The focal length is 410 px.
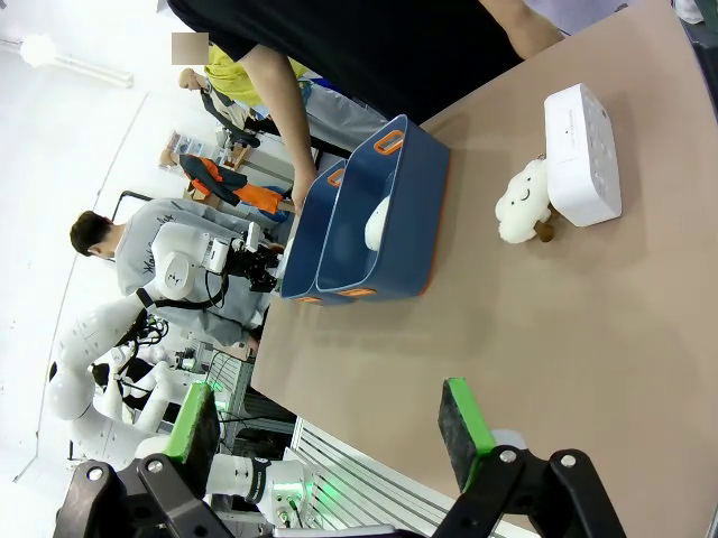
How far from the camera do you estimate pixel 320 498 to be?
92.6 cm

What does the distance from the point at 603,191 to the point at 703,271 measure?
115mm

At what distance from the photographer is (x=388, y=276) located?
541 millimetres

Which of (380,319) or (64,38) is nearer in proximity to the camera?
(380,319)

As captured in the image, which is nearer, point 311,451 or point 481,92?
point 481,92

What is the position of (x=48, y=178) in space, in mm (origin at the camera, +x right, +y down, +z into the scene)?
(-3479, -1096, 3522)

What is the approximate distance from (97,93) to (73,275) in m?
2.169

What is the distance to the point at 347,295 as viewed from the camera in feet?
2.100

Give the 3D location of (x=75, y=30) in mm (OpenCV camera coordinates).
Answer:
(-2982, -2583, 2941)

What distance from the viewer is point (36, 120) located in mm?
3415

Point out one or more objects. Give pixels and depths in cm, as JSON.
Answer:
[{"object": "clock", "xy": [583, 151], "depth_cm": 30.7}]

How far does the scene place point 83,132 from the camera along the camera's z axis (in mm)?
3724

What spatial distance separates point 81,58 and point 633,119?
523.4 centimetres

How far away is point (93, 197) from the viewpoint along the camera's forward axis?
379.8cm

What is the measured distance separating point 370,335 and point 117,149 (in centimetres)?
456.5

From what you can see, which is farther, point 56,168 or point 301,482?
point 56,168

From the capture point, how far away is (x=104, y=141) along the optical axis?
385.2 centimetres

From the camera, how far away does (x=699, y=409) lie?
21.5cm
